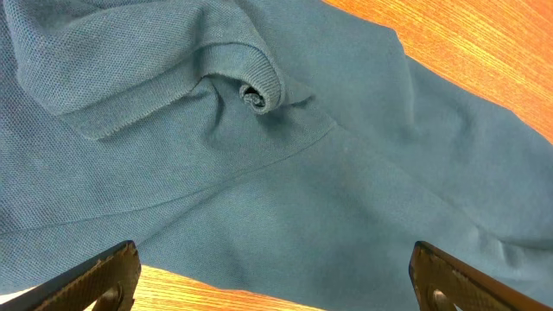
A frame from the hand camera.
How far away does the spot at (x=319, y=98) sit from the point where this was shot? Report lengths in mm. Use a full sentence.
The depth of the spot at (x=319, y=98) is 221 mm.
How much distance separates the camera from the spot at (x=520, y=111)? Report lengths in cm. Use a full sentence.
The camera sees the spot at (x=520, y=111) at a depth of 28.7 cm.
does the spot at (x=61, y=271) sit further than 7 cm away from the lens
Yes
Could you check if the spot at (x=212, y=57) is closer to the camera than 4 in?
No
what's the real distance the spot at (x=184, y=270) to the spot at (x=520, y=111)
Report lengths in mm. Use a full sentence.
A straight line from the spot at (x=184, y=270) to the spot at (x=520, y=111) would be 352 mm long.
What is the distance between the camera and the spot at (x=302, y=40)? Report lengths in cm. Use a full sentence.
Seen from the camera, the spot at (x=302, y=40) lies at a depth of 21.7 cm.
